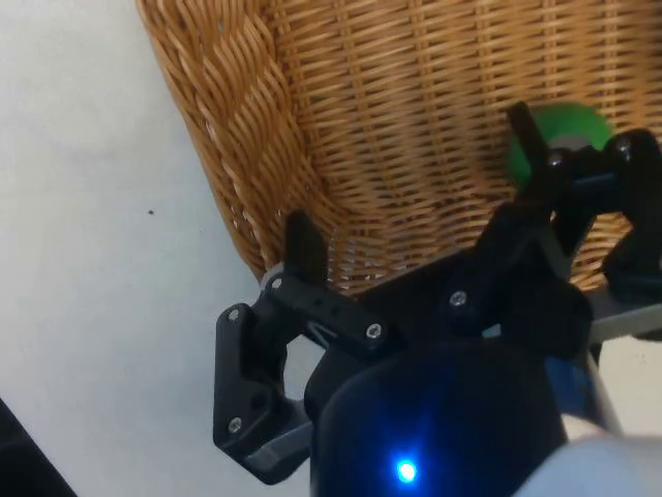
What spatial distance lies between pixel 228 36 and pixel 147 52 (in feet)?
0.211

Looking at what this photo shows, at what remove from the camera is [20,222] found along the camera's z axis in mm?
349

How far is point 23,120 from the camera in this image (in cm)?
31.3

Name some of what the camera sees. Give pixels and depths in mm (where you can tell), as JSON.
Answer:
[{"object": "green ball", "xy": [568, 130]}, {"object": "basket", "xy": [249, 155], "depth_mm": 257}]

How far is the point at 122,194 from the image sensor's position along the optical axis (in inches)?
13.12

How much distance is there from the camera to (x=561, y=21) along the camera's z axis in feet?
0.834

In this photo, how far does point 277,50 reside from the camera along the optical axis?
0.878ft

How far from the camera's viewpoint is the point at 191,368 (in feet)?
1.322

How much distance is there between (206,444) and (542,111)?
31.7 centimetres

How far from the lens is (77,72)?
29.7 cm

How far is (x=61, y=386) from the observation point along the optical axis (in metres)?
0.423

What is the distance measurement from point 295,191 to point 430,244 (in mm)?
70

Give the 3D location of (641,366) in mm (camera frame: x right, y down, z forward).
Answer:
(182, 62, 374)

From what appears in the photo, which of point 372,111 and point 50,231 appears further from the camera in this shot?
point 50,231

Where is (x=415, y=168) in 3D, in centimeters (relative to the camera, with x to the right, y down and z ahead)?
(3.9, -4.3, 29.5)

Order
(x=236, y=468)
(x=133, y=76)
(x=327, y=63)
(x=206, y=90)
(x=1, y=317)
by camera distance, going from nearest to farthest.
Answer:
(x=206, y=90), (x=327, y=63), (x=133, y=76), (x=1, y=317), (x=236, y=468)

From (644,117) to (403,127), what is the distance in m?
0.103

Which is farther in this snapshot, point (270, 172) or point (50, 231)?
point (50, 231)
